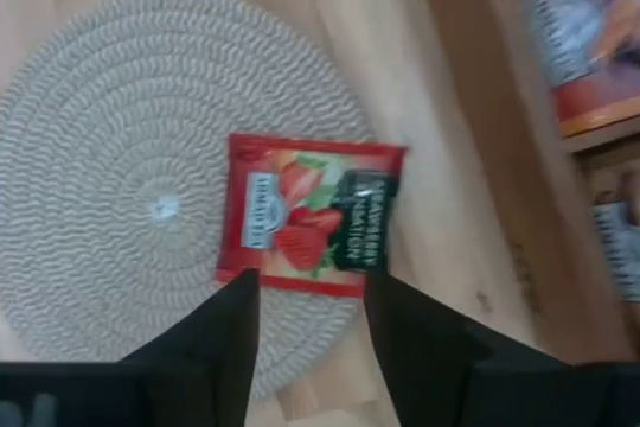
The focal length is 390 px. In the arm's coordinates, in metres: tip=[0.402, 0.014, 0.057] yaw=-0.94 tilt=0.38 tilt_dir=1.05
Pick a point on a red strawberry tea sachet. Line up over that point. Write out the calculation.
Red strawberry tea sachet: at (311, 187)
Spot straight below the gripper: (321, 258)
Offset right in the image ≈ -0.005 m
Offset up in the image ≈ 0.029 m
Image right, in the arm's axes = (cos(yaw), sin(yaw)) = (cos(-0.94), sin(-0.94)) = (0.590, -0.808)
Image up, in the arm's axes = (-sin(yaw), cos(yaw)) = (0.808, 0.590)
Move = offset right × image right + offset up × image up = -0.005 × (0.590, -0.808) + 0.029 × (0.808, 0.590) = (0.020, 0.021) m
New position = tip + move = (0.402, 0.014) + (0.020, 0.021) = (0.422, 0.035) m
Distance to move = √(0.020² + 0.021²) = 0.029 m
Lined up to begin with (within 0.02 m)? 0.029 ≥ 0.02, so no
